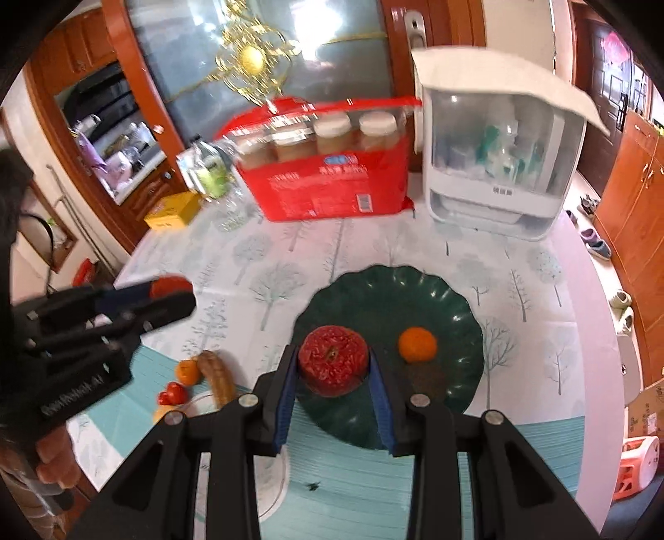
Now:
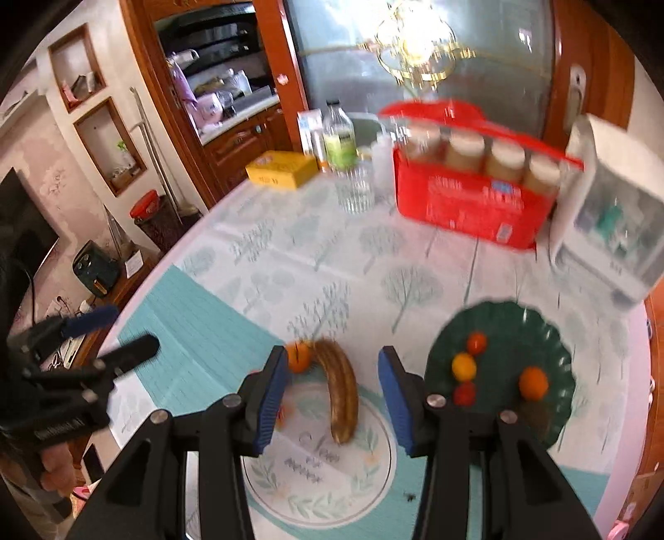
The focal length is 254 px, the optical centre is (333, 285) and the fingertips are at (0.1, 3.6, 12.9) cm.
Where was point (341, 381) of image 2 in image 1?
[216, 384]
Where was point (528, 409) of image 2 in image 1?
[414, 371]
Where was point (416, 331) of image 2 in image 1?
[283, 323]
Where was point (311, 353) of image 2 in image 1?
[198, 366]
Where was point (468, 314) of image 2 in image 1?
[325, 293]
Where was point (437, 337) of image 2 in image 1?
[294, 324]
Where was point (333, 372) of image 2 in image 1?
[211, 378]
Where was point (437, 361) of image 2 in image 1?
[297, 346]
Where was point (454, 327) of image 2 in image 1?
[311, 310]
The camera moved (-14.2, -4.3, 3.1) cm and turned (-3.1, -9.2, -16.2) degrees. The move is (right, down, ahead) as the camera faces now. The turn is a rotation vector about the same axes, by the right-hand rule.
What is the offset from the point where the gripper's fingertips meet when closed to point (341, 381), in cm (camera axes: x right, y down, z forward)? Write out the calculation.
Match in image 1: (216, 384)
Lens distortion: too large to triangulate
Estimated depth: about 28.9 cm
Right of the camera: about 1.0 cm
Down from the camera: about 11.4 cm
Offset = (right, down, depth) - fingertips = (1.0, 11.4, 28.9) - (0.1, 3.6, 12.9) = (0.9, 7.8, 16.0) cm
Would the fingertips close on that exact spot? no
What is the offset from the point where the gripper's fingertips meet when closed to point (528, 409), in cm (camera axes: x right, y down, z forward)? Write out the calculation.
Match in image 1: (414, 371)
Lens distortion: too large to triangulate
Estimated depth: about 20.4 cm
Right of the camera: about 22.9 cm
Down from the camera: about 14.5 cm
Offset = (right, down, depth) - fingertips = (22.9, 14.5, 20.4) - (0.1, 3.6, 12.9) = (22.8, 10.9, 7.5) cm
Would the fingertips close on that exact spot? no
